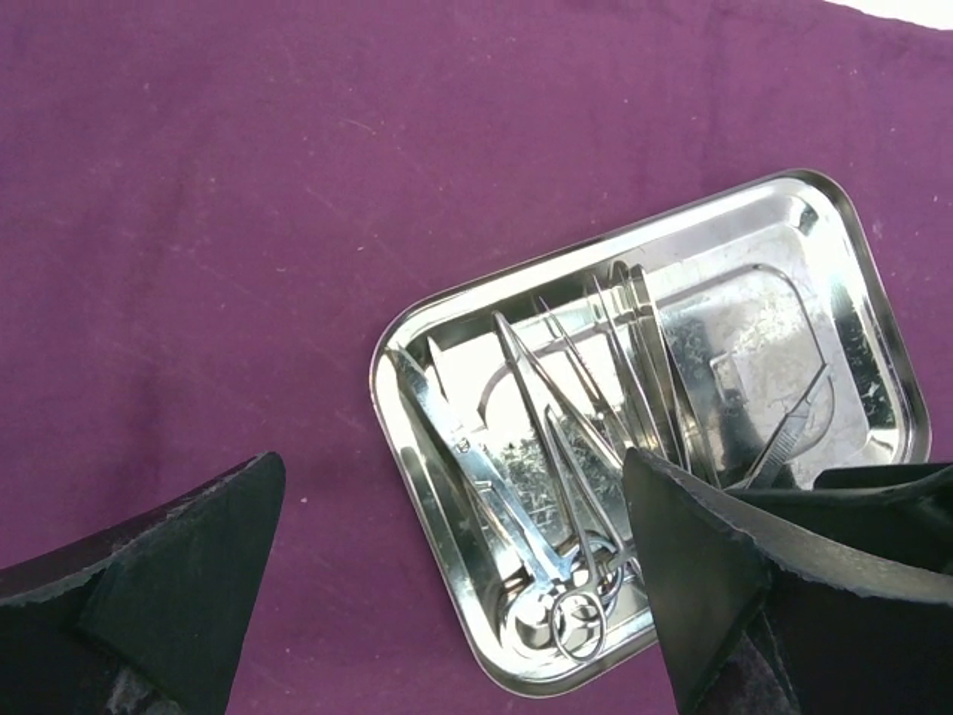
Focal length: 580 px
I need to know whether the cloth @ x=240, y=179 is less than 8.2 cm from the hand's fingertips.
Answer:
No
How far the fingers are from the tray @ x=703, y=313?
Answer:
0.165 m
